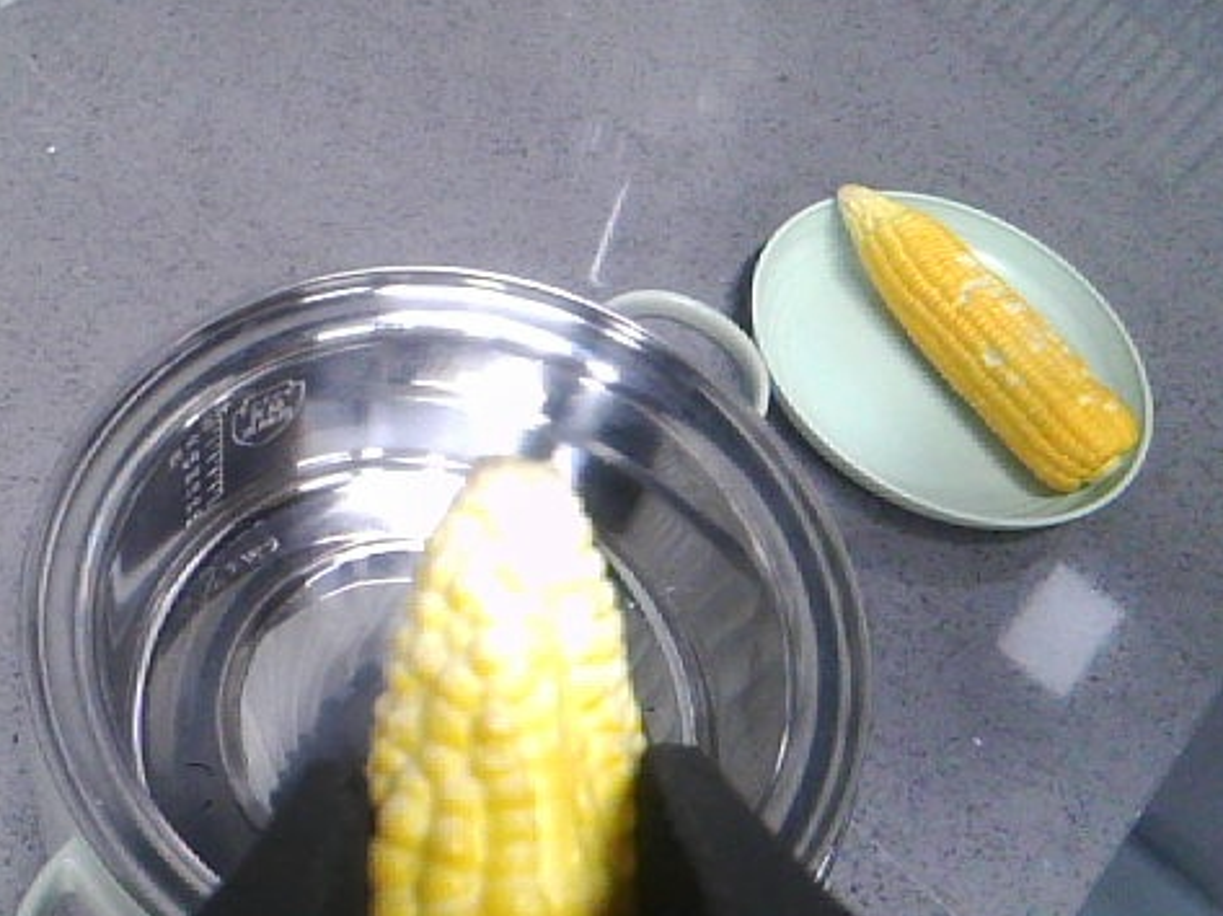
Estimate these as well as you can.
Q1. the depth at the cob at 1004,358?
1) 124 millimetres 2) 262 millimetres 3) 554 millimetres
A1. 3) 554 millimetres

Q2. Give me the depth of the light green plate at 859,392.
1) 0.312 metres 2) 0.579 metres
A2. 2) 0.579 metres

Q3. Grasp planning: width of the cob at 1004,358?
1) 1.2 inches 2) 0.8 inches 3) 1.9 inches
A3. 3) 1.9 inches

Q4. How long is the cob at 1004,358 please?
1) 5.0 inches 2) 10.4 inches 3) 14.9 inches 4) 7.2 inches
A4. 4) 7.2 inches

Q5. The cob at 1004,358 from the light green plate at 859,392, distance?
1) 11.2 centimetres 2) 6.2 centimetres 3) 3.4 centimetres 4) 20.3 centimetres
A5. 2) 6.2 centimetres

